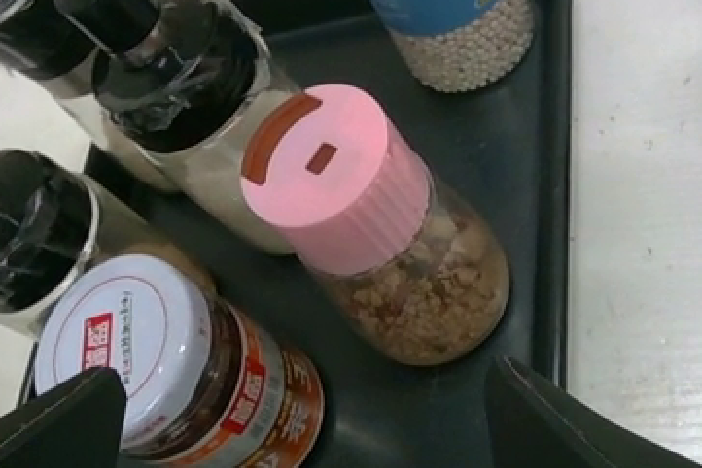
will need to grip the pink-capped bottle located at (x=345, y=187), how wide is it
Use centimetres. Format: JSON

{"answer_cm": 4.7}

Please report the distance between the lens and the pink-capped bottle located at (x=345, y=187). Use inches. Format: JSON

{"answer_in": 8.1}

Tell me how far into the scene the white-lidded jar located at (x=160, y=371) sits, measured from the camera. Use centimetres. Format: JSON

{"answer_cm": 22.3}

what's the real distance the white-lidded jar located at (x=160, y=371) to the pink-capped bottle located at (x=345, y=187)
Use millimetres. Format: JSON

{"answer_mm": 76}

